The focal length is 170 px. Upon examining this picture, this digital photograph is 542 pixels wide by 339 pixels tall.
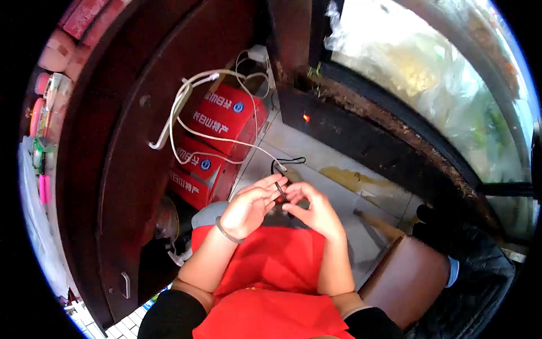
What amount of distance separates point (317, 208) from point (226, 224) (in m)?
0.164

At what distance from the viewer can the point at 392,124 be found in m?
0.342

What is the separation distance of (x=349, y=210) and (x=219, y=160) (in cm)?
61.0

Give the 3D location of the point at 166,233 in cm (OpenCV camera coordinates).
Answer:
(-42.0, 26.4, 49.0)

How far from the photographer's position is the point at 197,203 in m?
0.574

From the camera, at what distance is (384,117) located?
1.121ft

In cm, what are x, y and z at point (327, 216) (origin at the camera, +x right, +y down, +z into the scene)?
(8.5, 10.3, 30.2)

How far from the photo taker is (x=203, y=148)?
1.933 ft

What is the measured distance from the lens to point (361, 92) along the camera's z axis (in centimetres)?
32.4

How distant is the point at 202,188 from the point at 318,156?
0.484 metres

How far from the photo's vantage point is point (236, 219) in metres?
0.257

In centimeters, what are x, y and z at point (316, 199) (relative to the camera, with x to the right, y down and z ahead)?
(6.5, 7.2, 31.4)

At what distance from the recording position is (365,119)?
1.306 ft

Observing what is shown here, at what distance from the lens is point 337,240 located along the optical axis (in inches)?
11.63

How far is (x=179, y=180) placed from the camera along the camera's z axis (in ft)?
1.888
